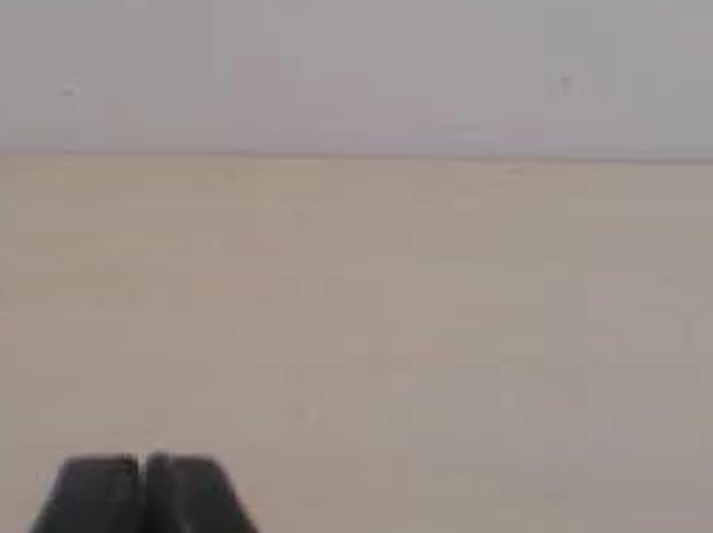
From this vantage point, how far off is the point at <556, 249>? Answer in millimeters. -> Around 634mm
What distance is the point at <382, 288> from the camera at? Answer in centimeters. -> Around 58.9cm
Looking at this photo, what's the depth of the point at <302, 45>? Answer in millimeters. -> Around 655mm
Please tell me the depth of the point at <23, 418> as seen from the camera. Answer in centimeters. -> Around 48.1cm
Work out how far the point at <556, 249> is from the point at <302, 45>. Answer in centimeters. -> Around 15.2cm
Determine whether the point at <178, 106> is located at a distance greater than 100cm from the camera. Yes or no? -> No
